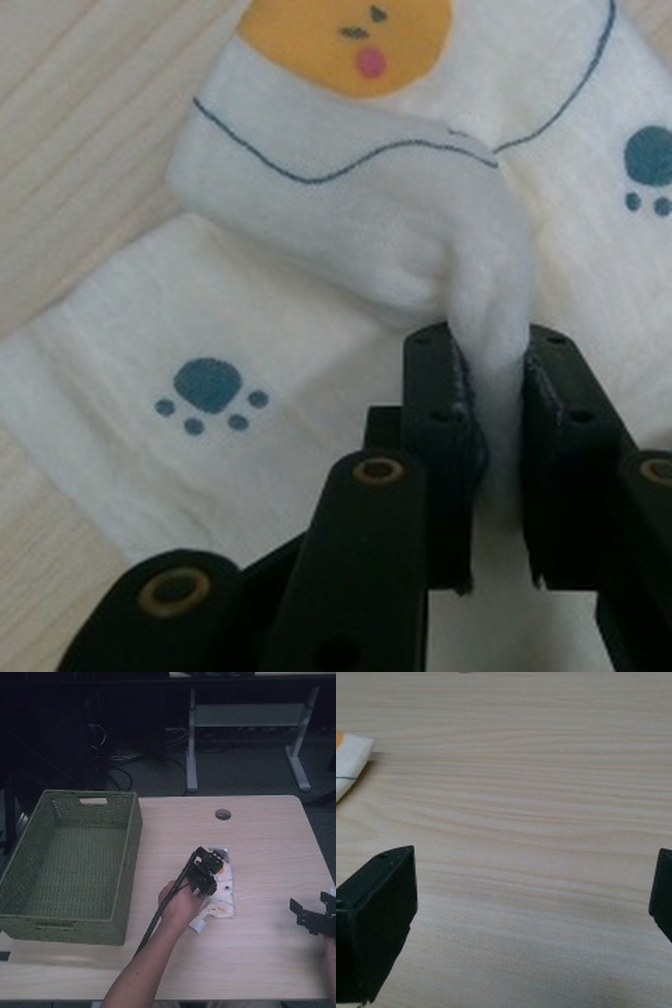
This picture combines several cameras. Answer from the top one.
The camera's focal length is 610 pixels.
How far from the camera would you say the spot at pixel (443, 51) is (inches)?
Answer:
3.5
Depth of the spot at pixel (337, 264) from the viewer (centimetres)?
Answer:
8.6
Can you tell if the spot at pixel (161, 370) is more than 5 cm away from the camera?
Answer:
Yes
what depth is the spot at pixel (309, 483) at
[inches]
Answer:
3.6
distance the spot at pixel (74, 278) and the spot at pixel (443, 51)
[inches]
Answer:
3.4
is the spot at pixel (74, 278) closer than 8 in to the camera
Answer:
Yes
